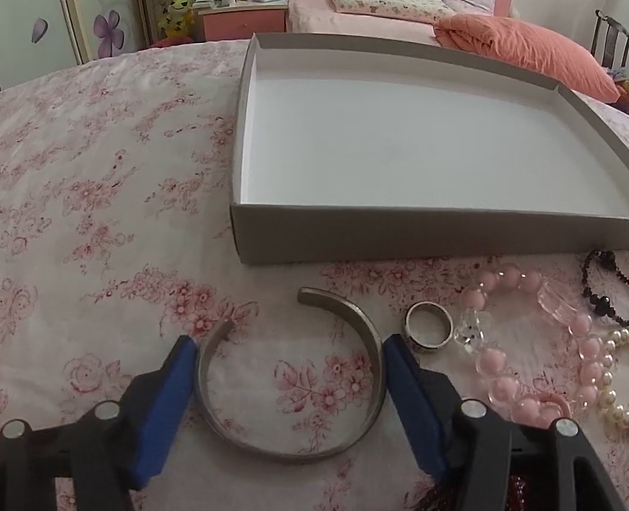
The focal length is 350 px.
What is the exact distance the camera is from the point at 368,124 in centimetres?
21.5

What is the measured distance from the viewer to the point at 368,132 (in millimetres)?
209

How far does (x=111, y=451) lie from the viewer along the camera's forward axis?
2.25 inches

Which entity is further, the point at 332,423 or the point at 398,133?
the point at 398,133

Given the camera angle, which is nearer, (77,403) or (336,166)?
(77,403)

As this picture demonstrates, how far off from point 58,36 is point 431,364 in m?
1.497

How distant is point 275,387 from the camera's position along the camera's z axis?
0.115m

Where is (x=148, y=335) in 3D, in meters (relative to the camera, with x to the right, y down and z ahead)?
(-0.065, 0.031, 0.122)

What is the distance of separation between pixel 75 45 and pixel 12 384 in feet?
4.932

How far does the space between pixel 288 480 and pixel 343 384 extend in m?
0.040

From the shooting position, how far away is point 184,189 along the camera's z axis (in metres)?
0.171

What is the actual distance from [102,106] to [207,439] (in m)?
0.268

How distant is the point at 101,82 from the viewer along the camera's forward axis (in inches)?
10.27

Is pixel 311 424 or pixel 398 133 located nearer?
pixel 311 424

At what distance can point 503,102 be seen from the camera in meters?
0.268

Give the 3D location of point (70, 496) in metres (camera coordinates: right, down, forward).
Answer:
(-0.086, 0.088, 0.078)

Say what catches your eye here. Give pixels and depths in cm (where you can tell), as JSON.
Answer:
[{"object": "empty grey tray", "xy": [456, 233], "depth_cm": 13.6}, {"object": "silver open cuff bracelet", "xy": [293, 385]}]

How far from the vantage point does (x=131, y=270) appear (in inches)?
5.47
